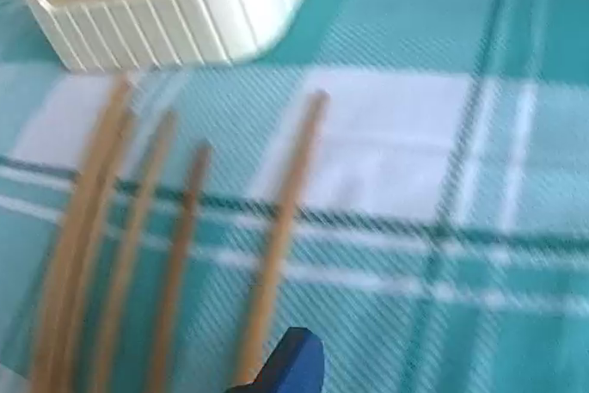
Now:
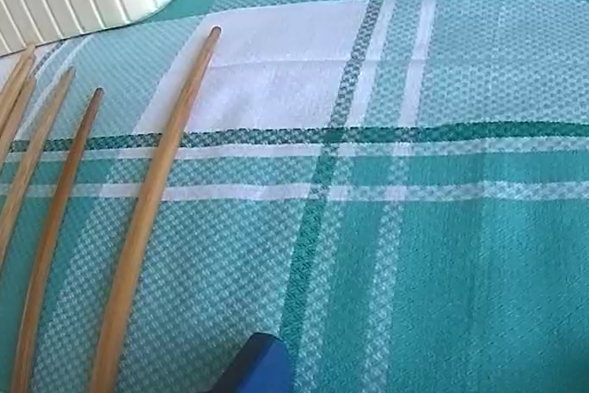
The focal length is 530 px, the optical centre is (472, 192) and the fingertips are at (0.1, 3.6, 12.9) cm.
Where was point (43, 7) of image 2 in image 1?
[139, 38]
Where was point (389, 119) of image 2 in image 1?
[491, 221]
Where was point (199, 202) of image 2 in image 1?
[317, 284]
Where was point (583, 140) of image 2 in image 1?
out of view
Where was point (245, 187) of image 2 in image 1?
[360, 275]
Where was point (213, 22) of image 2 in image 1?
[320, 83]
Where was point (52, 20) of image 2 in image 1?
[149, 50]
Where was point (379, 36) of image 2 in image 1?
[482, 125]
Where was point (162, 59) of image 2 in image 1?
[269, 116]
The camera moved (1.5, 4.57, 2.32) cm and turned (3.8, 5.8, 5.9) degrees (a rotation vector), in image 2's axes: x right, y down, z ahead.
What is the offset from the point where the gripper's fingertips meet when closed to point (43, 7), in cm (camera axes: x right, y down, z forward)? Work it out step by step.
Same point in image 1: (139, 38)
Lens distortion: too large to triangulate
Depth by eye: about 18.2 cm
Right of the camera: about -20.8 cm
Down from the camera: about -9.0 cm
From the fingertips = (right, down, depth) - fingertips = (-20.8, -9.0, 18.2) - (0.1, 3.6, 12.9) = (-20.9, -12.6, 5.3) cm
Would the fingertips close on that exact spot? no
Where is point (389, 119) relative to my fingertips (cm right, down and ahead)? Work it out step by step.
Same point in image 1: (491, 221)
Lens distortion: small
Without the rotation = (491, 221) rotated by (-3.8, -5.8, -5.9) degrees = (442, 257)
Parallax in y = 257 - 119 = 138 px
Pixels from centre = 257 - 192 = 65 px
Depth = (focal length * move down - pixels from centre * move ahead) / parallax = (530 * 4.57 - 65 * 2.32) / 138 = (2422.1 - 150.8) / 138 = 2271.3 / 138 = 16.5 cm
Right of the camera = (x - centre x) * depth / focal length = (389 - 472) * 16.5 / 530 = -2.6 cm
Down from the camera = (y - centre y) * depth / focal length = (119 - 192) * 16.5 / 530 = -2.3 cm
From the fingertips = (right, down, depth) - fingertips = (-2.6, -2.3, 16.5) - (0.1, 3.6, 12.9) = (-2.7, -5.9, 3.6) cm
Would the fingertips close on that exact spot? no
